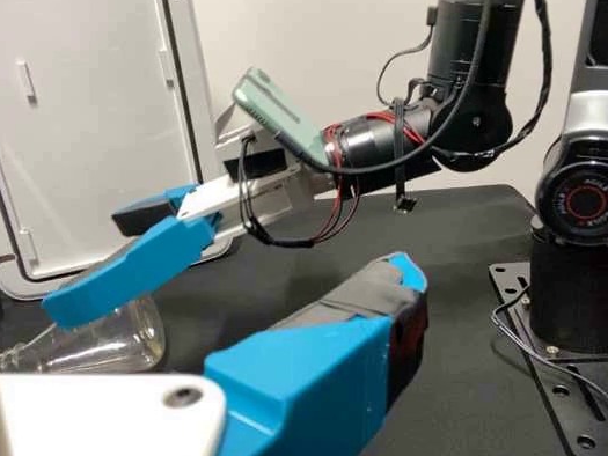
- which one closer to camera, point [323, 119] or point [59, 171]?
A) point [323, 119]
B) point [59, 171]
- B) point [59, 171]
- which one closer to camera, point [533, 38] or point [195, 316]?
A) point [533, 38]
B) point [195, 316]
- B) point [195, 316]
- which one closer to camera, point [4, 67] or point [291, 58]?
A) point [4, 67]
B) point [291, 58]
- A) point [4, 67]
